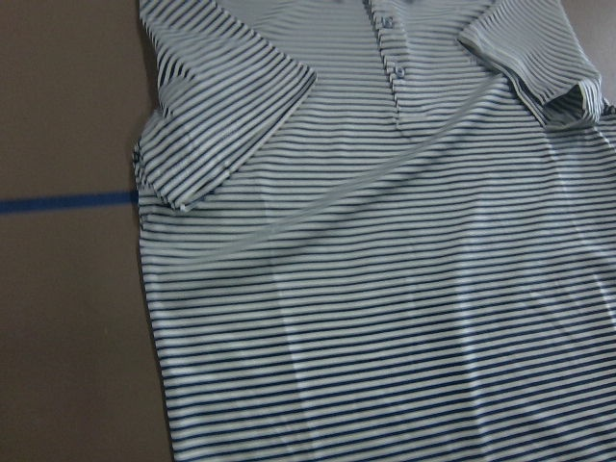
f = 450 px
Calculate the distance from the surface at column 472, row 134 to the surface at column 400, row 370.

Roughly 208 millimetres.

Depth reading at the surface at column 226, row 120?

Roughly 334 millimetres.

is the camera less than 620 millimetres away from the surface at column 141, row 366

Yes.

